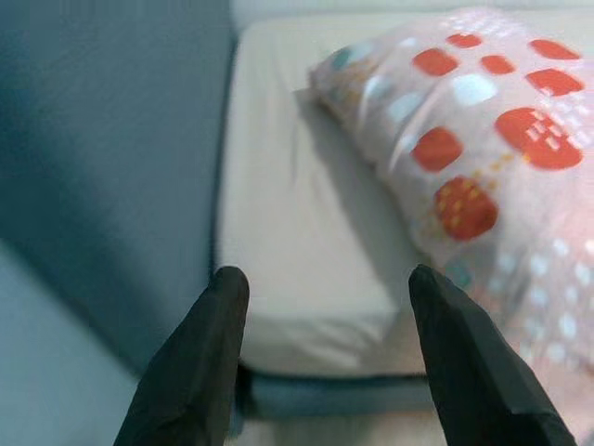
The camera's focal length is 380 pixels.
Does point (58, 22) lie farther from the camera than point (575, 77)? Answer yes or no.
no
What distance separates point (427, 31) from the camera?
56.3 cm
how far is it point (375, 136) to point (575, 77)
24.3 cm
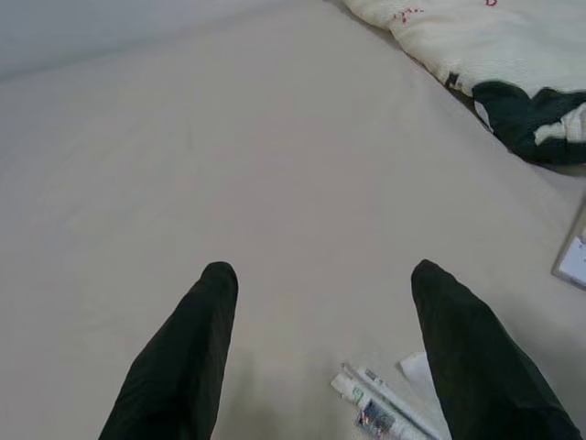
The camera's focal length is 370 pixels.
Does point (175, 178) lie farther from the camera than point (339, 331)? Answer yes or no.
yes
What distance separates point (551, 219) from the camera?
37.7 cm
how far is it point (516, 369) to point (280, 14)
84.0 cm
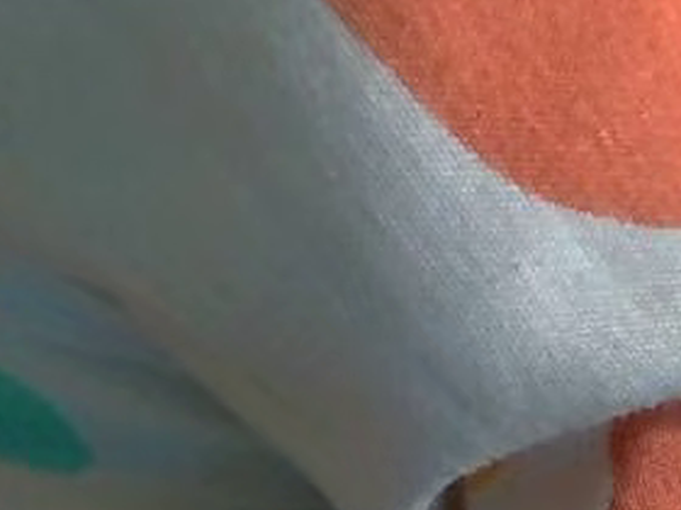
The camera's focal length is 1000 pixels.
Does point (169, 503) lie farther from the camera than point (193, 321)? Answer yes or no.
yes
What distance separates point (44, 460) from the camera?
9.2 cm
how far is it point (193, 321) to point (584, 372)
2.4 cm
